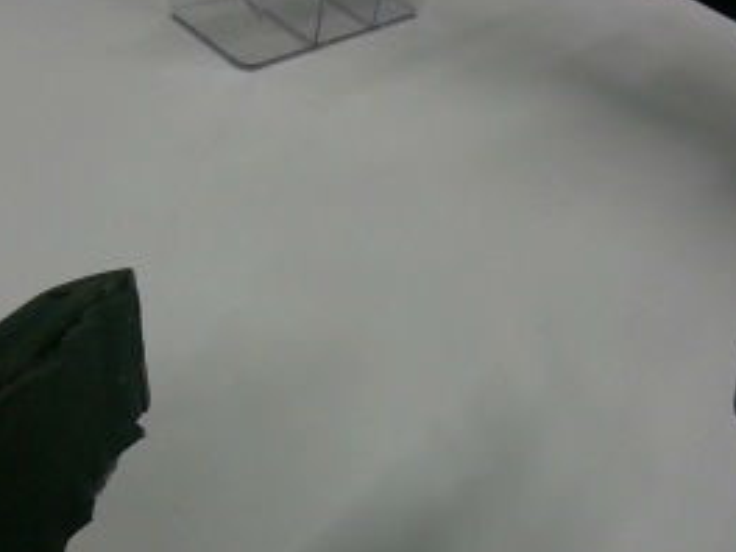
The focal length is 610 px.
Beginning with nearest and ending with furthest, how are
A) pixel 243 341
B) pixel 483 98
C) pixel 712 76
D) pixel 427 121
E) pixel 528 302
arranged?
1. pixel 243 341
2. pixel 528 302
3. pixel 427 121
4. pixel 483 98
5. pixel 712 76

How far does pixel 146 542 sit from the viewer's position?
139mm

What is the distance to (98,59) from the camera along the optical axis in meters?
0.26

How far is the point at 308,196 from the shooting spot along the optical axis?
0.23 m

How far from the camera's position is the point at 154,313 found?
0.592 feet

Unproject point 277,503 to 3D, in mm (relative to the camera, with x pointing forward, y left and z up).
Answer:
(151, 22, -56)

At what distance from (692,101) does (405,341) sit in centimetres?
26.2

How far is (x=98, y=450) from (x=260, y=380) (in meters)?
0.10

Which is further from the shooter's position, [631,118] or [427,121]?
[631,118]

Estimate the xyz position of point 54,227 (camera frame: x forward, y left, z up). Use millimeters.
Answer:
(194, 99, 16)

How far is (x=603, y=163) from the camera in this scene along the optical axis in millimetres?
283

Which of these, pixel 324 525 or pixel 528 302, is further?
pixel 528 302

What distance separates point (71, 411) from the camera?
0.07 metres

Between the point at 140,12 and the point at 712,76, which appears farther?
the point at 712,76

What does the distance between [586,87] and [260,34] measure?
0.584 ft

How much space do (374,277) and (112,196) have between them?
0.305 ft

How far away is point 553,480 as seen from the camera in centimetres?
17.0

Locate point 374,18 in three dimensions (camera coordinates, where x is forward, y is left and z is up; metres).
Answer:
(0.315, -0.004, 0.135)

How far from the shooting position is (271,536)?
14.5cm

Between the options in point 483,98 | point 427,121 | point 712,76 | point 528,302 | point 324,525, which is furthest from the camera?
point 712,76

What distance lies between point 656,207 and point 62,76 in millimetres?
258

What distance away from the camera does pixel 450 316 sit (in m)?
0.20

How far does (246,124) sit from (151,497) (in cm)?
15.3
